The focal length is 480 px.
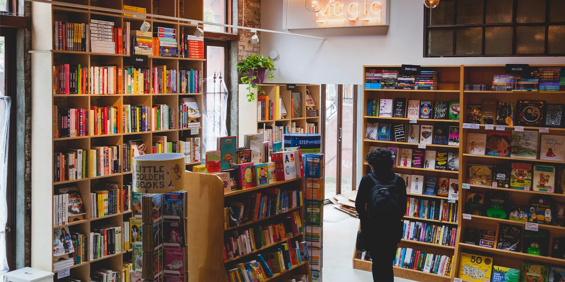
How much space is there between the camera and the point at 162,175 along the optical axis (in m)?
3.41

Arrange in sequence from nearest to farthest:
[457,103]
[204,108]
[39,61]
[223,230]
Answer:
1. [223,230]
2. [39,61]
3. [457,103]
4. [204,108]

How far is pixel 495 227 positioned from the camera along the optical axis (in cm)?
548

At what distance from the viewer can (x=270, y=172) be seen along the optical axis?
13.9 ft

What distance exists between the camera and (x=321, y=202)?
187 inches

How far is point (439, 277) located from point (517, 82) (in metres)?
2.38

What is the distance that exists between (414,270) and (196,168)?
3202mm

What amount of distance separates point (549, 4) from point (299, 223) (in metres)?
3.65

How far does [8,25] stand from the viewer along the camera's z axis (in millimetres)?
4469

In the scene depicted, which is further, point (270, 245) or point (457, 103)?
point (457, 103)

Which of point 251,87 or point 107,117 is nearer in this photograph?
point 107,117

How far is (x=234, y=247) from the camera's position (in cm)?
388

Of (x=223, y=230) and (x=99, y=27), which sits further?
(x=99, y=27)

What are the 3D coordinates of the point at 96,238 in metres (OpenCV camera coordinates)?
(-1.91, 1.00, 4.93)

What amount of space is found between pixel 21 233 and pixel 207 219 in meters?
2.24

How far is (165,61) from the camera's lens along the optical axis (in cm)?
575

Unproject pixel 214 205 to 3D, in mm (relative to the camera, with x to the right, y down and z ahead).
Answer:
(-518, 493, 3678)

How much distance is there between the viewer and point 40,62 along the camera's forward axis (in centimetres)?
457

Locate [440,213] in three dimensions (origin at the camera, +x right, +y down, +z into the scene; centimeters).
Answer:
(187, 87, 570)

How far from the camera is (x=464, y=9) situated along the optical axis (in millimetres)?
5660

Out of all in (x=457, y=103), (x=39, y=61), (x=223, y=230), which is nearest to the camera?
(x=223, y=230)

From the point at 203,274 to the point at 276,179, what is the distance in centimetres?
106

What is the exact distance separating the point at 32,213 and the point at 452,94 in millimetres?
4745
